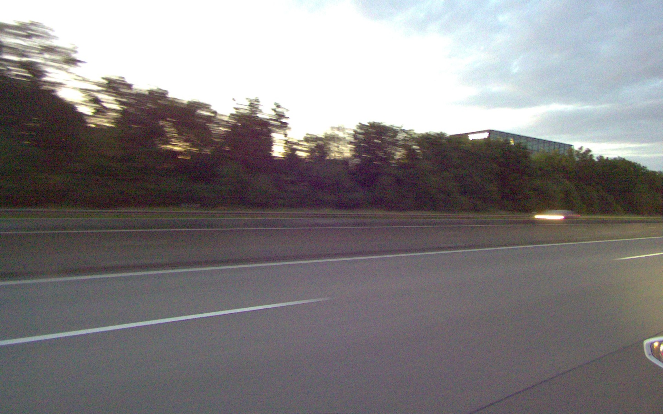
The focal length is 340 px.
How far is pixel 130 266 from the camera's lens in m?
7.64

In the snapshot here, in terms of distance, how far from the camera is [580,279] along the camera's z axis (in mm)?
7633

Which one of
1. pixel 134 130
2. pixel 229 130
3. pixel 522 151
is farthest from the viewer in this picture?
pixel 522 151

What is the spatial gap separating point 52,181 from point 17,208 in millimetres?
3072

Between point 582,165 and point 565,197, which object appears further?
point 582,165

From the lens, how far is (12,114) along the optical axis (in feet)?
91.4

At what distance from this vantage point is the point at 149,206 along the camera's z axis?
30.2 meters

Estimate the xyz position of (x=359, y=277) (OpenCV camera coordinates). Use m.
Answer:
(0.54, 1.43, 7.37)

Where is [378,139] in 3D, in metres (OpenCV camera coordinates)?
(6.01, -9.05, 45.81)

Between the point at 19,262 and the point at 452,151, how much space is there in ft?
182

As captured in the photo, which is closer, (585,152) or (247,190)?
(247,190)

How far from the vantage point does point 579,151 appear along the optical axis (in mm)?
76937

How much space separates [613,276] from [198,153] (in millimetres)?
33287

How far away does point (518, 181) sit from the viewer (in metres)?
58.6

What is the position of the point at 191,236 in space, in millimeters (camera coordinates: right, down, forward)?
(-3553, 652, 8495)

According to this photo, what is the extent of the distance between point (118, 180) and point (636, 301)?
33.5 meters

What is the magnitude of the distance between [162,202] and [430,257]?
27.6 metres

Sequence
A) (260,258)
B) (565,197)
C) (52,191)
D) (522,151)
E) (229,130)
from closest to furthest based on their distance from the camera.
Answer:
1. (260,258)
2. (52,191)
3. (229,130)
4. (522,151)
5. (565,197)

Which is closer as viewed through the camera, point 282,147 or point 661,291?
point 661,291

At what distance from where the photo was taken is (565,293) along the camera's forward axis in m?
6.25

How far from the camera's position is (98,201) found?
2771 cm

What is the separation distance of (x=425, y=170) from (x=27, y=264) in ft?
151

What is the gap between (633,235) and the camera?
72.8ft
